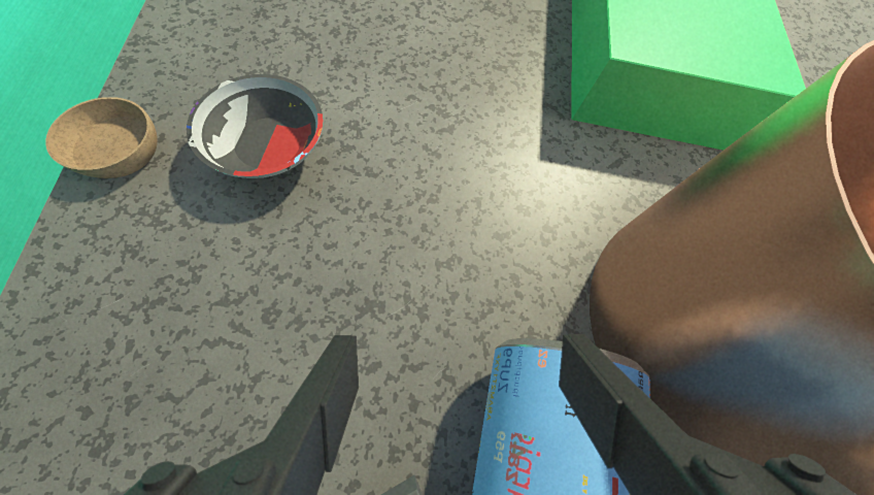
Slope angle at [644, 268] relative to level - 89°
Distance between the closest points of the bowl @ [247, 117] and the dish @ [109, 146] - 30 millimeters
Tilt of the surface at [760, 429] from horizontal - 90°
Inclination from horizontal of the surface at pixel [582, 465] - 12°
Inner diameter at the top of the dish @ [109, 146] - 56 millimeters
